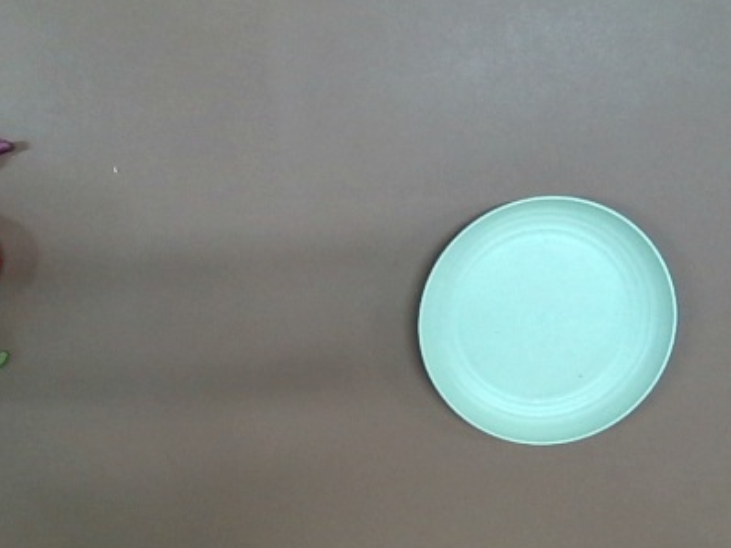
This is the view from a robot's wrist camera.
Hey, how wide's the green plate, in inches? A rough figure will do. around 9 inches
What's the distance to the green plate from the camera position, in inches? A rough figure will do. around 25 inches
